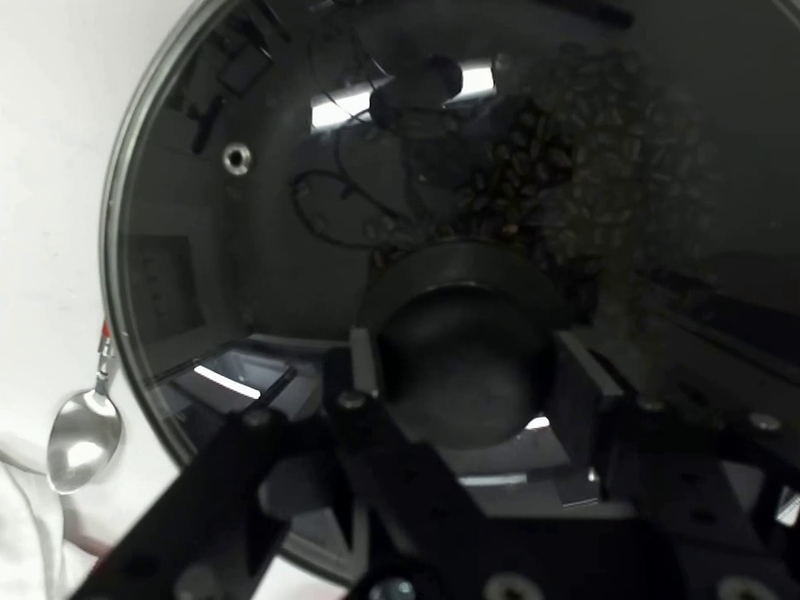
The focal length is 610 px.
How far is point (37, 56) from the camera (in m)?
0.301
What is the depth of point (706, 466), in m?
0.100
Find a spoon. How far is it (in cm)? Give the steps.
Position in the image: (87, 426)
Endpoints: (66, 401), (122, 428)
Apparent size = √((122 − 66)² + (428 − 401)²) = 62 px
Real size ≈ 3.7 cm
Distance from the camera = focal length × real size ÷ apparent size = 610 × 3.7 ÷ 62 = 36.4 cm
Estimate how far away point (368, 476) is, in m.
0.099
